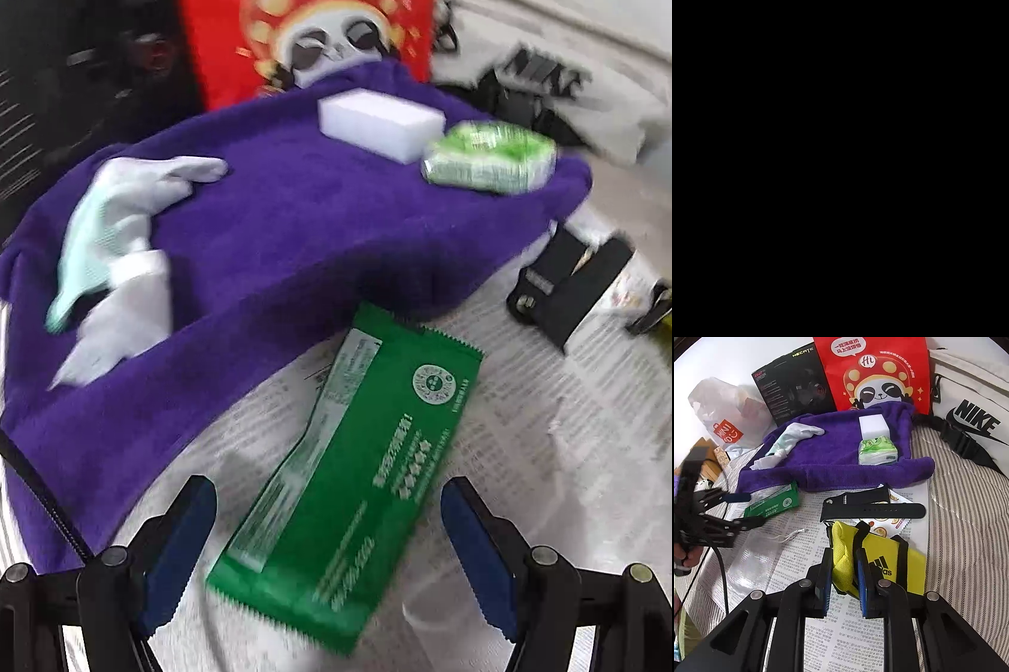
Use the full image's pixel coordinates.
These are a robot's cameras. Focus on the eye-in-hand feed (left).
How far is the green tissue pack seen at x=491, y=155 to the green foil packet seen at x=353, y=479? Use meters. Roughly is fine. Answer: 0.19 m
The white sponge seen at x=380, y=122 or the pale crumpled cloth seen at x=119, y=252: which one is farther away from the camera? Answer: the white sponge
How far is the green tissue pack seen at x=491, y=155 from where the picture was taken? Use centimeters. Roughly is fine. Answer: 16 cm
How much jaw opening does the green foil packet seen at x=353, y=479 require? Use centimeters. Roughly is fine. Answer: 5 cm
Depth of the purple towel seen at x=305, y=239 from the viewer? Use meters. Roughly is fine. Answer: 0.18 m
